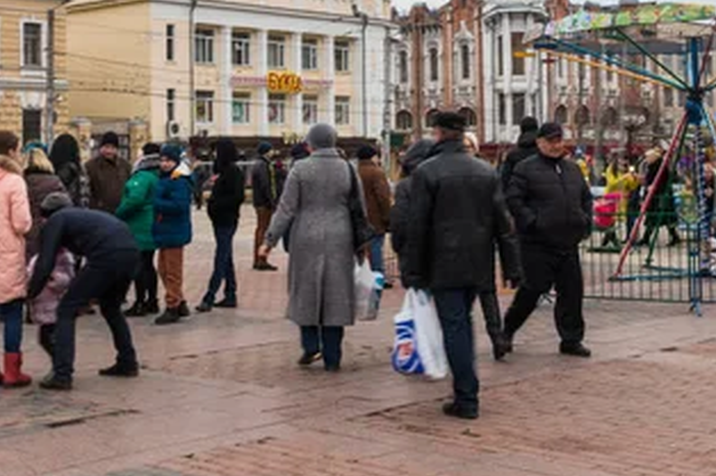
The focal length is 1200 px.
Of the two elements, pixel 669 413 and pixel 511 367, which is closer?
pixel 669 413

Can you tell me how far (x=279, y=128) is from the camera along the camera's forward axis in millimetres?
63317

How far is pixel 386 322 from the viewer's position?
38.4ft

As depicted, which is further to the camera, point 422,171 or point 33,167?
point 33,167

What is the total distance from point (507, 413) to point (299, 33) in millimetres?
57783

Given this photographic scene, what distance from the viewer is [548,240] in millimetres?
9235

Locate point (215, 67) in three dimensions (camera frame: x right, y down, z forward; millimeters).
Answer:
(-7162, -8627, 60812)

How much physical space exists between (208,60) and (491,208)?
5435 centimetres

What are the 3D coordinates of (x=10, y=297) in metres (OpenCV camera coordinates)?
(-2.29, 0.38, 8.19)

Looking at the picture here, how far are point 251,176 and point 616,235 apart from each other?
17.4ft

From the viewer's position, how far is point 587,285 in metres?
14.3

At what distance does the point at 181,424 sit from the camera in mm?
7103

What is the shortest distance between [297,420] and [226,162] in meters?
6.39

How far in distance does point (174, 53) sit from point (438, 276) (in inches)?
2095

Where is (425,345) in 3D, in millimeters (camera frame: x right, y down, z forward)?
(442, 698, 7904)

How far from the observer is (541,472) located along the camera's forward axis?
5.96 meters

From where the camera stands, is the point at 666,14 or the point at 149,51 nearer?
the point at 666,14

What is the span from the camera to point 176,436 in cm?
682

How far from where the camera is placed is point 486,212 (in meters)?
7.70

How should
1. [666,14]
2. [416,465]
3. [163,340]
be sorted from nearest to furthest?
[416,465], [163,340], [666,14]

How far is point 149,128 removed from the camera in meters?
57.9

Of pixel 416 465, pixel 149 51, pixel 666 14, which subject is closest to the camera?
pixel 416 465

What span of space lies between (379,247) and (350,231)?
6.12 meters
